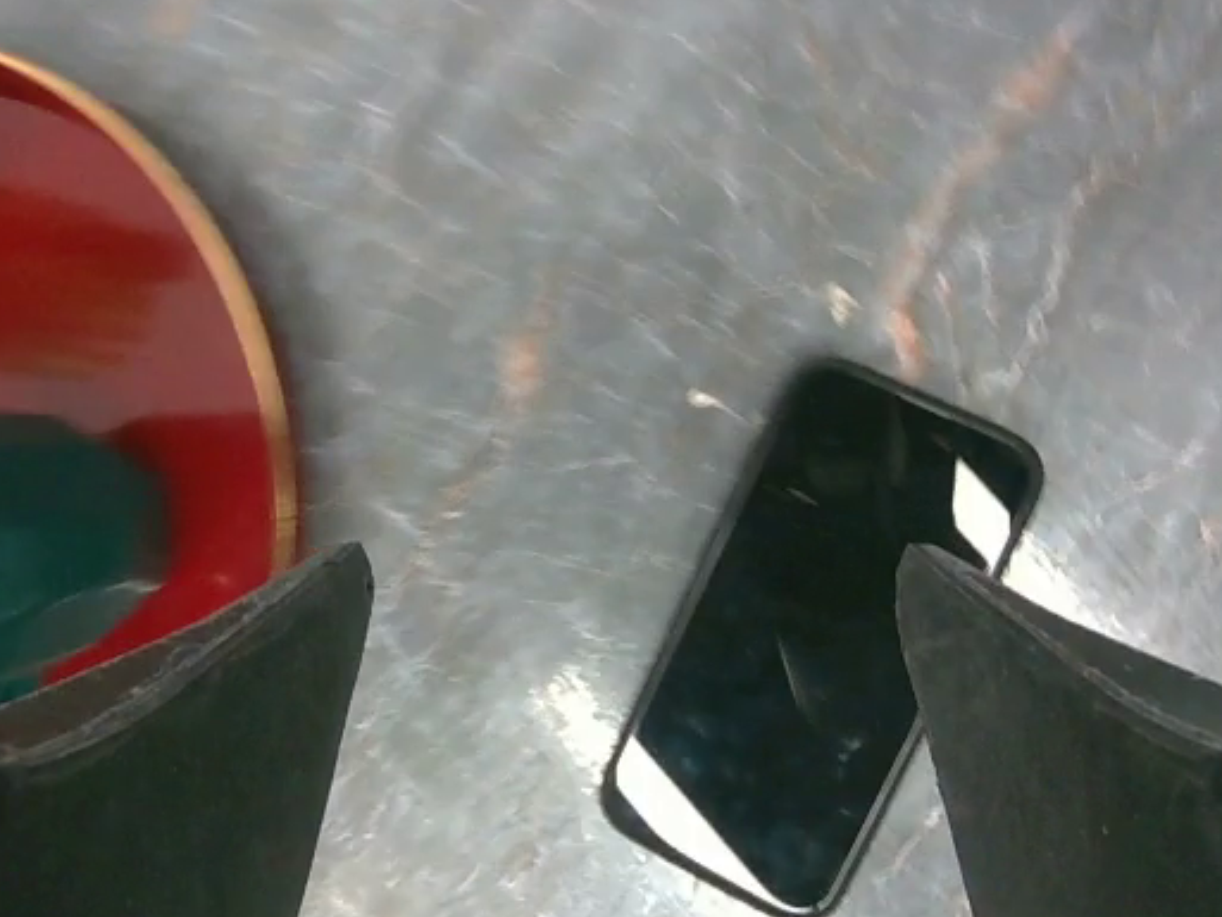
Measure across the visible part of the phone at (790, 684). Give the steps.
Actual span ≈ 15.6 cm
Edges: (696, 876), (933, 398)
Span in pixels = √((933 - 696)² + (876 - 398)²) = 534 px
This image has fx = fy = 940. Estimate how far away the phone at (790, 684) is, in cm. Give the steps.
Distance from the camera = focal length × actual span / span in pixels = 940 × 15.6 / 534 = 27.5 cm
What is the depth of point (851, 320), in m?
0.265
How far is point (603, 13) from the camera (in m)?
0.278
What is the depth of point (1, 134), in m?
0.306
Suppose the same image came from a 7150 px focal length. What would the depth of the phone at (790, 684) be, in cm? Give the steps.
Distance from the camera = focal length × actual span / span in pixels = 7150 × 15.6 / 534 = 208.9 cm
